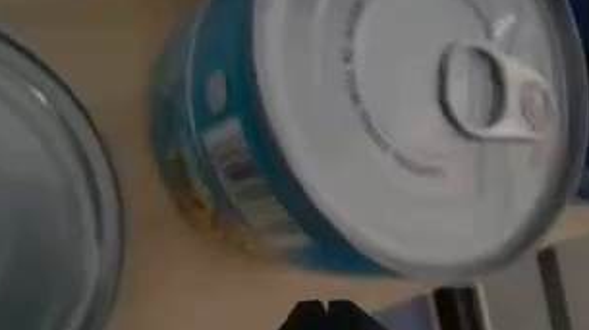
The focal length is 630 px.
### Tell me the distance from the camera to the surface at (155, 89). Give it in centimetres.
approx. 16.2 cm

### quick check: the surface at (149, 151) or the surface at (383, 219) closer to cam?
the surface at (383, 219)

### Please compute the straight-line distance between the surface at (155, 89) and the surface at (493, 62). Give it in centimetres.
approx. 8.1 cm

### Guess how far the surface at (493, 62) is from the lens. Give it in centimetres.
approx. 14.1 cm

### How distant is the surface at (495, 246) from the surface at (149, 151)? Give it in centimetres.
approx. 8.8 cm

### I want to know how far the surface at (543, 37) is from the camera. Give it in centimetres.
approx. 15.1 cm

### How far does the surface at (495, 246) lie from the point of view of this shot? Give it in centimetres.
approx. 13.4 cm

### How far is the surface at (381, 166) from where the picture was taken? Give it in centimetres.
approx. 12.3 cm

